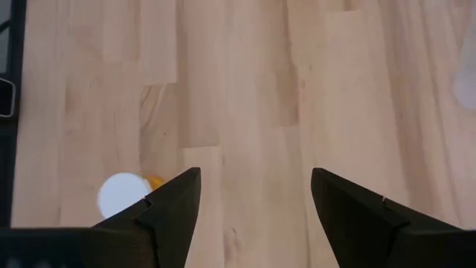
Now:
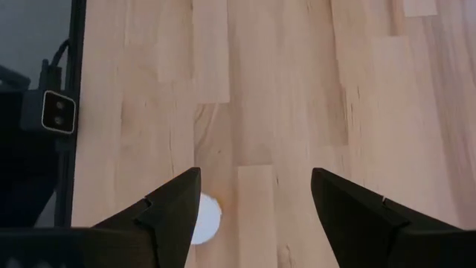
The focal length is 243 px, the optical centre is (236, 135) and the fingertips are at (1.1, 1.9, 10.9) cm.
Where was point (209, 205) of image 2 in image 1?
[137, 184]
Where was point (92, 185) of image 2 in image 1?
[35, 173]
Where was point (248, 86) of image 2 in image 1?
[196, 66]
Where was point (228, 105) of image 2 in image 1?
[175, 85]
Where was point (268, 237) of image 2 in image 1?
[214, 219]
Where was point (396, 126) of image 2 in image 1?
[348, 102]
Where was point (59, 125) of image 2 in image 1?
out of view
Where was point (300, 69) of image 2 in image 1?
[249, 47]
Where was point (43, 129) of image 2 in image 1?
out of view
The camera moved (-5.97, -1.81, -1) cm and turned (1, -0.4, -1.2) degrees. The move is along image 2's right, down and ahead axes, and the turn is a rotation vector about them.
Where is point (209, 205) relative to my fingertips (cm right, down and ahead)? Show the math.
Same point in image 1: (137, 184)
Lens distortion: small
Without the rotation = (137, 184) rotated by (-1, 0.4, 1.2) degrees = (138, 186)
Shift in x = 138 − 209 = -71 px
Pixels from centre = 138 − 236 = -98 px
Depth = (focal length × move right − pixels from centre × move ahead) ÷ shift = (243 × (-5.97) − (-98) × (-1)) ÷ (-71) = (-1450.71 − 98) ÷ (-71) = -1548.71 ÷ (-71) = 21.8 cm
Right of the camera = (x − centre x) × depth ÷ focal length = (209 − 236) × 21.8 ÷ 243 = -2.4 cm
Down from the camera = (y − centre y) × depth ÷ focal length = (205 − 135) × 21.8 ÷ 243 = 6.3 cm
From the fingertips = (right, down, depth) − fingertips = (-2.4, 6.3, 21.8) − (1.1, 1.9, 10.9) = (-3.5, 4.4, 10.9) cm
Between the fingers? no
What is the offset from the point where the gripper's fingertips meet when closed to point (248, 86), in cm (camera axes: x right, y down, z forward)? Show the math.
Same point in image 1: (196, 66)
Lens distortion: small
Without the rotation = (196, 66) rotated by (-1, 0.4, 1.2) degrees = (199, 70)
Shift in x = 199 − 248 = -49 px
Pixels from centre = 199 − 236 = -37 px
Depth = (focal length × move right − pixels from centre × move ahead) ÷ shift = (243 × (-5.97) − (-37) × (-1)) ÷ (-49) = (-1450.71 − 37) ÷ (-49) = -1487.71 ÷ (-49) = 30.4 cm
Right of the camera = (x − centre x) × depth ÷ focal length = (248 − 236) × 30.4 ÷ 243 = 1.5 cm
Down from the camera = (y − centre y) × depth ÷ focal length = (86 − 135) × 30.4 ÷ 243 = -6.1 cm
From the fingertips = (right, down, depth) − fingertips = (1.5, -6.1, 30.4) − (1.1, 1.9, 10.9) = (0.4, -8.0, 19.5) cm
Between the fingers? no
